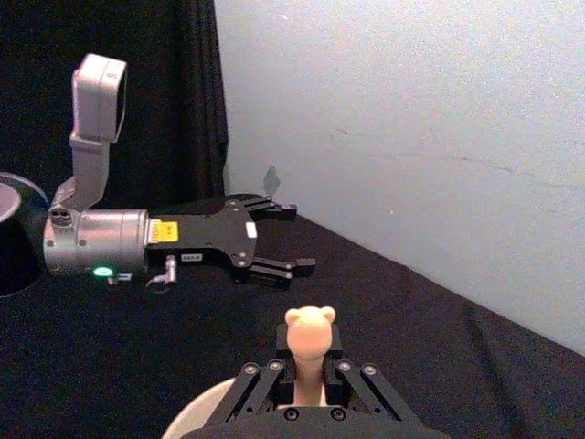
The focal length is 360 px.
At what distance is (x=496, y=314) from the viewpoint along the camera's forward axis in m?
0.438

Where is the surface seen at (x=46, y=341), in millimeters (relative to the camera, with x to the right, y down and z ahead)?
(-258, 129, 377)

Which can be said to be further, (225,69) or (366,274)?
(225,69)

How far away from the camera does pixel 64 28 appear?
738 mm

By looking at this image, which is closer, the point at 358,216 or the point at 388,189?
the point at 388,189

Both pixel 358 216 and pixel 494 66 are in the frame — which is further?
pixel 358 216

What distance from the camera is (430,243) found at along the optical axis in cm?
51.0

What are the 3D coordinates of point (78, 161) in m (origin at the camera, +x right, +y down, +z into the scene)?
(-0.142, -0.039, 0.240)

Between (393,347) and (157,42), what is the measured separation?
0.826 m

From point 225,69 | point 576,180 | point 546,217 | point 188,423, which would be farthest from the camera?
point 225,69

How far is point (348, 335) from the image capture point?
404 millimetres

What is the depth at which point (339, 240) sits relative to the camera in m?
0.631

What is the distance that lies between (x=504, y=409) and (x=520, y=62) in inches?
13.42

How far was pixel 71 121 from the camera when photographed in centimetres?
79.3

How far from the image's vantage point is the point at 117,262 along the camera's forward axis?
301 mm

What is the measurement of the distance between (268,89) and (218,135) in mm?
229

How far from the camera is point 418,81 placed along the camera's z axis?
47.3 centimetres

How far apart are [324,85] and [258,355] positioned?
45.4cm

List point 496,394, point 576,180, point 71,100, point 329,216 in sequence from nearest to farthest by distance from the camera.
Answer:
point 496,394 < point 576,180 < point 329,216 < point 71,100

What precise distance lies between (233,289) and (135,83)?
2.001ft

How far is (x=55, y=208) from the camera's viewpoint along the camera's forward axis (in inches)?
10.47

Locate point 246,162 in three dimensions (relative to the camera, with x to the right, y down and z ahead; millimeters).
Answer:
(-109, -142, 891)

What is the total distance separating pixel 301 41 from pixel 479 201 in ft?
1.356
